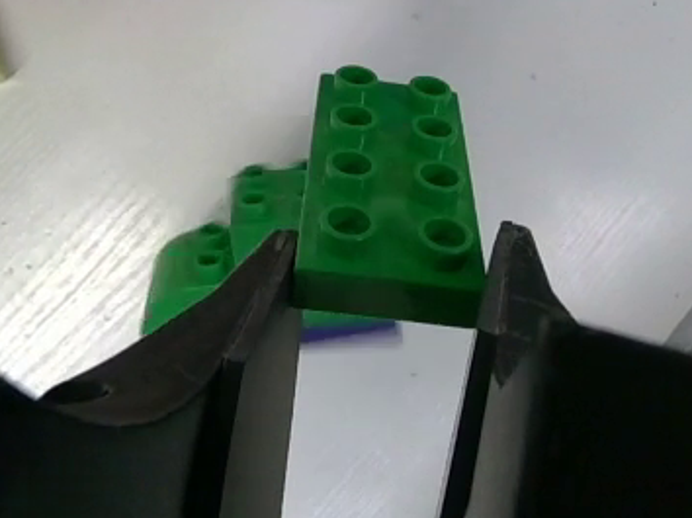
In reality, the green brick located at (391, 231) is 3.1 centimetres wide.
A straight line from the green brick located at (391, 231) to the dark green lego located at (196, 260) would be 12.8 centimetres long.
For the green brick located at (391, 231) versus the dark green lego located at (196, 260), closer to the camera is the green brick.
